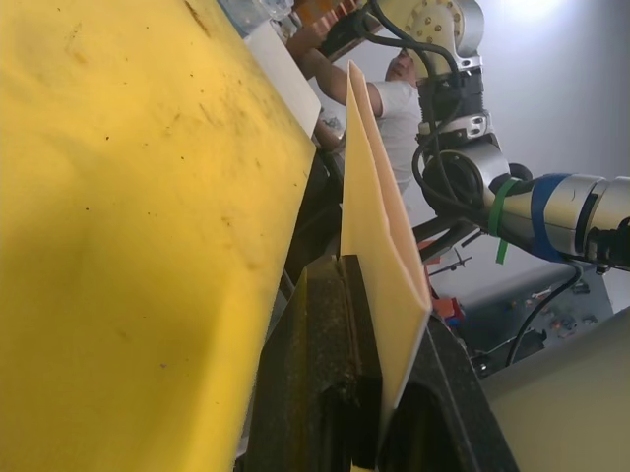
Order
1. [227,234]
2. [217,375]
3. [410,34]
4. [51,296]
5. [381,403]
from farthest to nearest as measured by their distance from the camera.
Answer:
[410,34] > [227,234] > [217,375] > [51,296] > [381,403]

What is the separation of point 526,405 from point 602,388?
3.9cm

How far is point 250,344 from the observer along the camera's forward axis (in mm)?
192

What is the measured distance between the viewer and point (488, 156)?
0.362 m

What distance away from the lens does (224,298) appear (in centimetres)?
19.1

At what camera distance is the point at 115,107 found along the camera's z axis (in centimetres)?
18.1

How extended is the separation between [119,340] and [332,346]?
9.9cm

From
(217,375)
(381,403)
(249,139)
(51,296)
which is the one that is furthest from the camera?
(249,139)

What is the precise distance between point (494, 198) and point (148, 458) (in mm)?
334

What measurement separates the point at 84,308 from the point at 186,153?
0.375 ft

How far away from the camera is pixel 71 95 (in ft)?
0.524

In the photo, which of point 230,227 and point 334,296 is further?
point 230,227

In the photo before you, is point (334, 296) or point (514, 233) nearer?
point (334, 296)

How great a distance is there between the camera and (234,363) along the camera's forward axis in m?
0.176

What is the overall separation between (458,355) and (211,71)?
290 millimetres

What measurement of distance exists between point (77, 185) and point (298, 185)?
0.718ft

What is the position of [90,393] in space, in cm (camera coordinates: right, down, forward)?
(-6.7, 4.8, 11.5)

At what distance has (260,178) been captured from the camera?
28.5 cm

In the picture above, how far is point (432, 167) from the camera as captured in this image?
0.388 meters

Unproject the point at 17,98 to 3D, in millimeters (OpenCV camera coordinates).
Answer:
(-107, -48, 137)

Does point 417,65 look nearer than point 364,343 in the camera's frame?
No

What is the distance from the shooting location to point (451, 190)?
15.03 inches

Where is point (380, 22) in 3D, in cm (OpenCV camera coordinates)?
(6.4, -20.8, 37.9)
